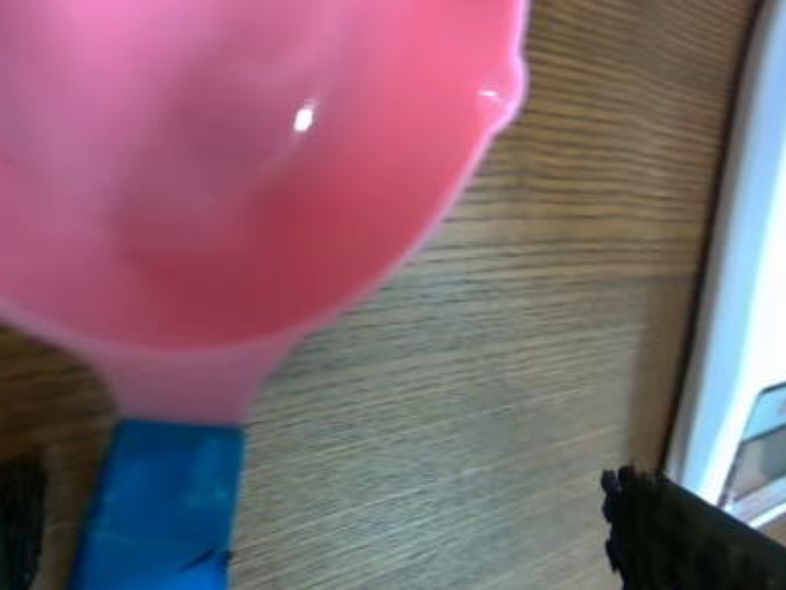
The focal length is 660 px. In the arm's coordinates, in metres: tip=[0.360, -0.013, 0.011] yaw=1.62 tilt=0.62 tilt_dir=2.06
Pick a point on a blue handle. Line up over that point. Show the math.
Blue handle: at (159, 522)
Where the gripper would land: (247, 427)
Error right in the picture: about -0.025 m
Error up in the picture: about 0.004 m
Picture right, in the arm's axes = (cos(yaw), sin(yaw)) = (cos(1.62), sin(1.62)) = (-0.049, 0.999)
Picture up, in the arm's axes = (-sin(yaw), cos(yaw)) = (-0.999, -0.049)
Move = error right * picture right + error up * picture up = -0.025 * (-0.049, 0.999) + 0.004 * (-0.999, -0.049) = (-0.003, -0.025) m
Goal = tip + move = (0.360, -0.013) + (-0.003, -0.025) = (0.357, -0.038) m
Length of the move = sqrt((-0.003)^2 + (-0.025)^2) = 0.025 m
Lined up to begin with (within 0.02 m)? 0.025 >= 0.02, so no
